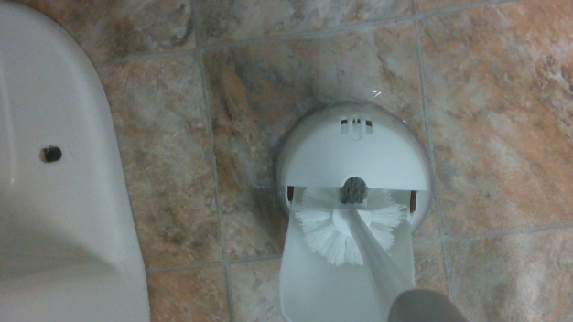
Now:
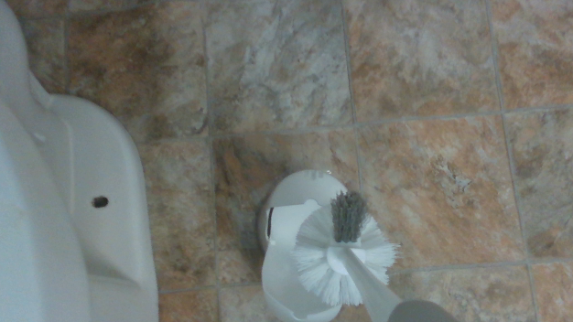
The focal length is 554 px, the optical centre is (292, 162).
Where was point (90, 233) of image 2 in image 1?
[42, 199]
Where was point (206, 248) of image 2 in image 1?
[206, 210]
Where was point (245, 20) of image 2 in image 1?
out of view
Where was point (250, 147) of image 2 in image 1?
[258, 61]
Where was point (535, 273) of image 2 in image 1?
out of view
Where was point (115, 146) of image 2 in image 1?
[63, 72]
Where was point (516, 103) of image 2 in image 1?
out of view
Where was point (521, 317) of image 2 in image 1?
out of view
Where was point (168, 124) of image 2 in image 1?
[136, 33]
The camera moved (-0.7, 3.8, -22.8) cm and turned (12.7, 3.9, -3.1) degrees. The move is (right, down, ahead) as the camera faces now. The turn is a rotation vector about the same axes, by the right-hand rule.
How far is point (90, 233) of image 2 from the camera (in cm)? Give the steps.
Match in image 1: (42, 199)
Lens distortion: small
Without the rotation = (42, 199) rotated by (-12.7, -3.9, 3.1) degrees = (-21, 314)
Parallax in x = -21 - 90 = -111 px
Pixels from centre = -21 - 292 = -313 px
Depth = (focal length * move right - pixels from centre * move ahead) / parallax = (554 * (-0.7) - (-313) * (-22.8)) / (-111) = (-387.8 - 7136.4) / (-111) = -7524.2 / (-111) = 67.8 cm
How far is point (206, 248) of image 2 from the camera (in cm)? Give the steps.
Match in image 1: (206, 210)
Lens distortion: small
Without the rotation = (206, 210) rotated by (-12.7, -3.9, 3.1) degrees = (156, 334)
Parallax in y = 334 - 248 = 86 px
Pixels from centre = 334 - 162 = 172 px
Depth = (focal length * move down - pixels from centre * move ahead) / parallax = (554 * 3.8 - 172 * (-22.8)) / 86 = (2105.2 - (-3921.6)) / 86 = 6026.8 / 86 = 70.1 cm
